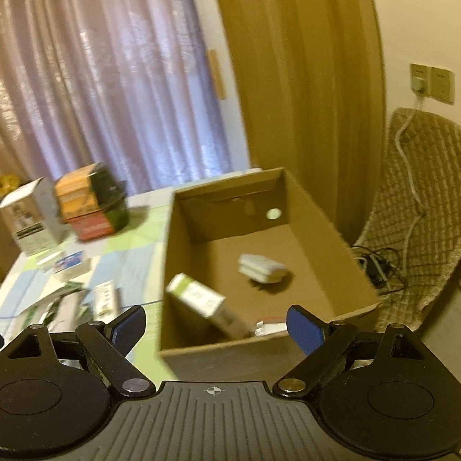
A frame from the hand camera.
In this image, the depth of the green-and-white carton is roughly 0.27 m.
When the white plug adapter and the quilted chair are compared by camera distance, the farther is the quilted chair.
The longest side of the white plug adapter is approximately 0.08 m.
